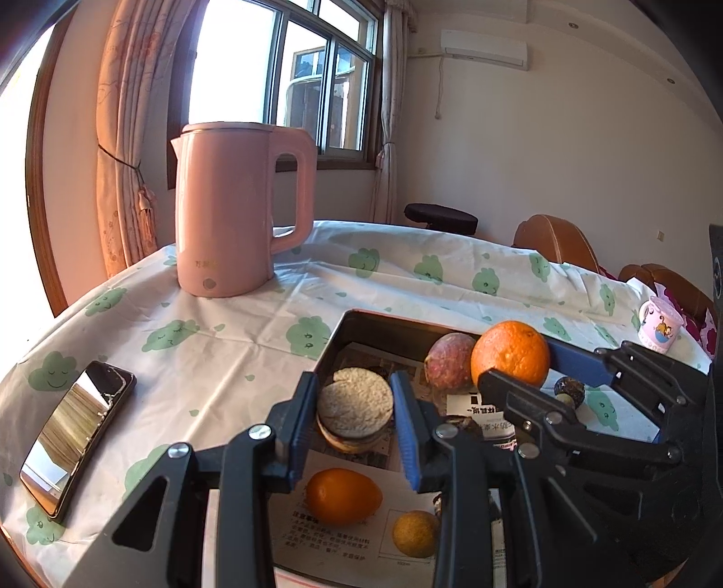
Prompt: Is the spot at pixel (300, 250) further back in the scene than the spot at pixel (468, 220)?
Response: no

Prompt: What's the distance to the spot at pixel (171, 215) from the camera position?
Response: 2.7 feet

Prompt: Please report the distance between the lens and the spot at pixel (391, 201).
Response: 7.4 feet

